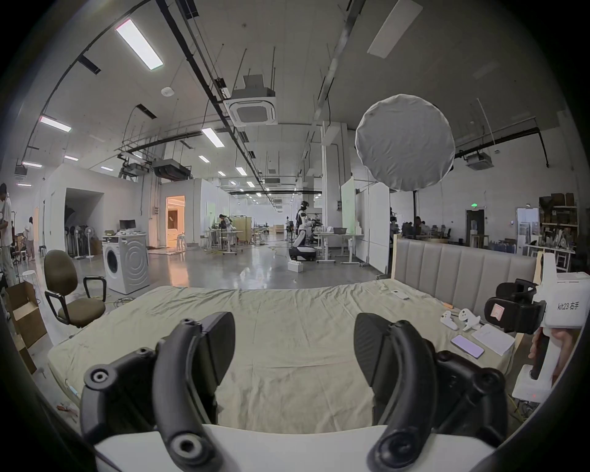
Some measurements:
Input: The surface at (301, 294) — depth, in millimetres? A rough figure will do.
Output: The camera depth at the surface at (301, 294) is 1148 mm.
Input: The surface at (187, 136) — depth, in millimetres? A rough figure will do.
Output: The camera depth at the surface at (187, 136) is 4034 mm.
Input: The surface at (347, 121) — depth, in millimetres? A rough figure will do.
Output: The camera depth at the surface at (347, 121) is 5650 mm.
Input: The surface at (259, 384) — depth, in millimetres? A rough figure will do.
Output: The camera depth at the surface at (259, 384) is 391 mm.
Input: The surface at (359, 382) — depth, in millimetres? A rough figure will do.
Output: The camera depth at the surface at (359, 382) is 386 mm.
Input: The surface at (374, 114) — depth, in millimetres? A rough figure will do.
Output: The camera depth at the surface at (374, 114) is 1027 mm.
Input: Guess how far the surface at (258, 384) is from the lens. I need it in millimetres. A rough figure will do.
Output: The surface at (258, 384) lies at roughly 391 mm from the camera.
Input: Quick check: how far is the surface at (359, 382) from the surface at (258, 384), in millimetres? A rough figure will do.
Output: Going straight from the surface at (359, 382) to the surface at (258, 384) covers 304 mm.
